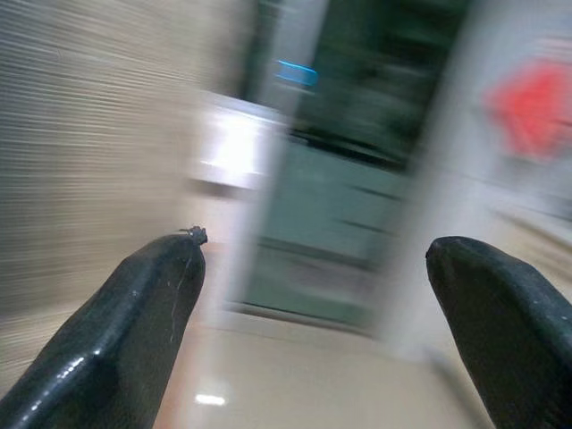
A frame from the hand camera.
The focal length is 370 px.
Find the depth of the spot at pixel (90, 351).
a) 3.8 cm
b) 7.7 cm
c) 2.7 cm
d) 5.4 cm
d
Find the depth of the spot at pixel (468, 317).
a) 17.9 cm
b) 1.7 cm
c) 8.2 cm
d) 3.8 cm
c
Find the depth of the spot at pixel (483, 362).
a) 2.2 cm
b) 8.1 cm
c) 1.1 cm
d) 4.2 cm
b
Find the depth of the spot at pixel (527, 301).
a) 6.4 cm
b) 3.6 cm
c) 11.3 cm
a
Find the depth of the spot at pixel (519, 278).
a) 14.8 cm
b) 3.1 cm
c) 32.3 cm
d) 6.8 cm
d
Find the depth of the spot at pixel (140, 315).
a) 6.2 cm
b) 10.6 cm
a
